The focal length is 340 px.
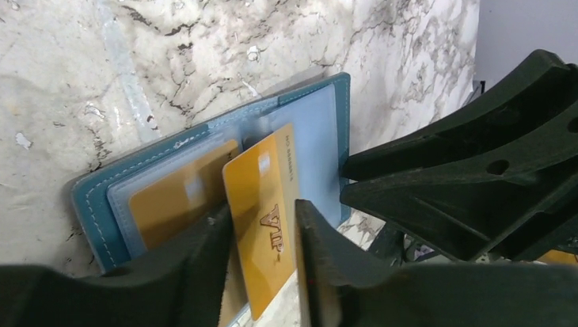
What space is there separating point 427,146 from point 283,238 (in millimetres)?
98

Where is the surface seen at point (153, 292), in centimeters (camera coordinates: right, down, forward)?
(-2.3, 2.2, 5.8)

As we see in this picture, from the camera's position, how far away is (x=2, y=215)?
0.09m

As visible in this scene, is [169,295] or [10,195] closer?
[169,295]

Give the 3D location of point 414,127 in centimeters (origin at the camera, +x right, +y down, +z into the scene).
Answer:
(13.8, -3.9, 38.1)

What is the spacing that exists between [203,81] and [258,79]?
3.4 cm

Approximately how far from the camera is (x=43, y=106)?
0.10 meters

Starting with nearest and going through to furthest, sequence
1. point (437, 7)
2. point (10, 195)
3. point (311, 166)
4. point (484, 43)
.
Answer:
point (10, 195) → point (311, 166) → point (437, 7) → point (484, 43)

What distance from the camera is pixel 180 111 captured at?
13.3 centimetres

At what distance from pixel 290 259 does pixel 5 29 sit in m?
0.15

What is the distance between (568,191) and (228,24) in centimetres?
16.3

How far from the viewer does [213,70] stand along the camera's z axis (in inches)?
5.61

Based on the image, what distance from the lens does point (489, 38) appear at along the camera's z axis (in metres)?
0.59

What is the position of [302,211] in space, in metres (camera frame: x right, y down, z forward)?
(0.005, 0.017, 0.125)

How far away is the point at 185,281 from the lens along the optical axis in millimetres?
78

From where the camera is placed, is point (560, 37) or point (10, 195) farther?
point (560, 37)

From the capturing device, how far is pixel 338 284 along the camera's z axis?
60 mm

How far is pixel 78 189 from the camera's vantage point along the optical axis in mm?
102

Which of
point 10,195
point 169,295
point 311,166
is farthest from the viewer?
point 311,166

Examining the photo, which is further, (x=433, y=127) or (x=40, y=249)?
(x=433, y=127)

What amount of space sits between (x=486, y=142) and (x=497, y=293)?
187mm

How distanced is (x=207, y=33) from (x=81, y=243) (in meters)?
0.09

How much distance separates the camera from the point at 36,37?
3.59 inches
